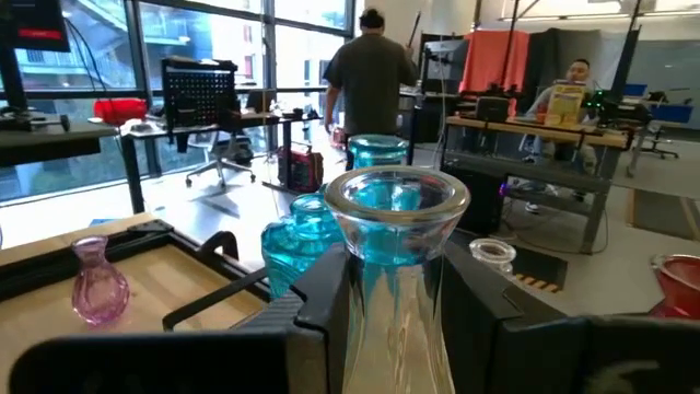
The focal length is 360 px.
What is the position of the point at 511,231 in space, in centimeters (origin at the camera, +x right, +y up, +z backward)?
(124.1, -27.8, -284.6)

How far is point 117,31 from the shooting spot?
3.129 meters

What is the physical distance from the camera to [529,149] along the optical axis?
2.970 metres

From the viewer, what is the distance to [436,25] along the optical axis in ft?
14.746

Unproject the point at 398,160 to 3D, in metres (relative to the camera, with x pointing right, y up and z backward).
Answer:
(0.030, 0.026, -0.256)

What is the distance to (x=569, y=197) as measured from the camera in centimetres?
284.6

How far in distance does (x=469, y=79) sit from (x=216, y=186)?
9.132 ft

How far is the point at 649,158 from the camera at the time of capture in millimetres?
5149

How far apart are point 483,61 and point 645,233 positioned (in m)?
2.115

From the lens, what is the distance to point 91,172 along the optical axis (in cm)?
318.9

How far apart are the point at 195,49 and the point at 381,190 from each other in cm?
421.9

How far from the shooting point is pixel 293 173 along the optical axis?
3.489m

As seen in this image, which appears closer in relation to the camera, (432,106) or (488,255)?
(488,255)

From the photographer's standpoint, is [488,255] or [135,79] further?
[135,79]

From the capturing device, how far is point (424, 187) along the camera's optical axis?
0.102 metres

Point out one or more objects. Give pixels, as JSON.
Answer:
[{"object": "clear vase", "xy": [395, 252]}]

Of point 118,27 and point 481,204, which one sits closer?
point 481,204

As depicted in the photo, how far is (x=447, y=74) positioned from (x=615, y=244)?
77.92 inches
